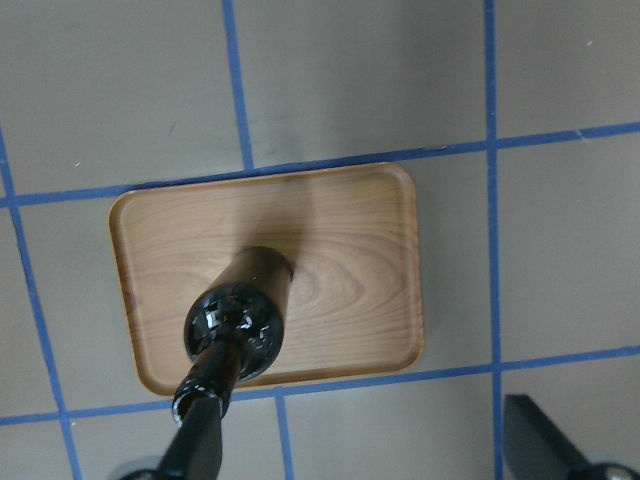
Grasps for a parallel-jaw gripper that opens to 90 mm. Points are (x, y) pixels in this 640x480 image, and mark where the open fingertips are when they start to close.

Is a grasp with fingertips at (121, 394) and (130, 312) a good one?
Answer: No

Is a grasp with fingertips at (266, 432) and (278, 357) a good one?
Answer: No

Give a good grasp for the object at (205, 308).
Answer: [[158, 355], [268, 374]]

